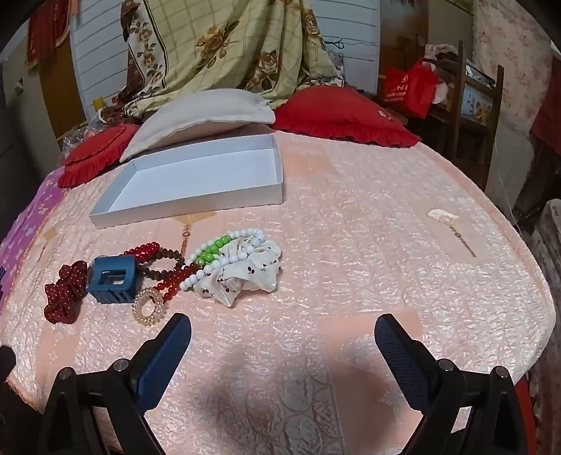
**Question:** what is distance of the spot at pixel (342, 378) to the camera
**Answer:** 15.1 centimeters

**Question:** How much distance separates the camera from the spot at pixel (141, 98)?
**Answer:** 81.6 centimeters

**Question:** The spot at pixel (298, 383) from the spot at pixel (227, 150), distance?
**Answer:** 44.4 centimeters

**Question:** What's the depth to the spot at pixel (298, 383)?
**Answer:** 15.1 centimeters

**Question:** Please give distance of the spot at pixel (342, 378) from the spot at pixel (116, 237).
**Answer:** 35.4 centimeters

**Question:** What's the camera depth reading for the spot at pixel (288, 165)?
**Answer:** 40.8 centimeters

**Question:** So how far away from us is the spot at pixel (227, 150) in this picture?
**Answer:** 46.4 centimeters

